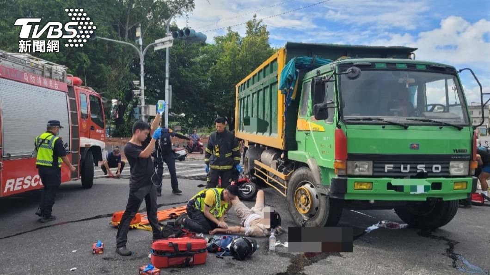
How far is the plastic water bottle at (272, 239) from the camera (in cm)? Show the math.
Edges: (272, 228), (272, 250)
True span ≈ 27.5 cm
Span in pixels = 250 − 228 = 22 px
Focal length ≈ 390 px
Depth = focal length × true span / span in pixels = 390 × 27.5 / 22 = 487.5 cm
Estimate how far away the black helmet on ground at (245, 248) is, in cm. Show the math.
Edges: (229, 248), (257, 248)
True span ≈ 33.0 cm
Span in pixels = 257 − 229 = 28 px
Depth = focal length × true span / span in pixels = 390 × 33.0 / 28 = 459.6 cm
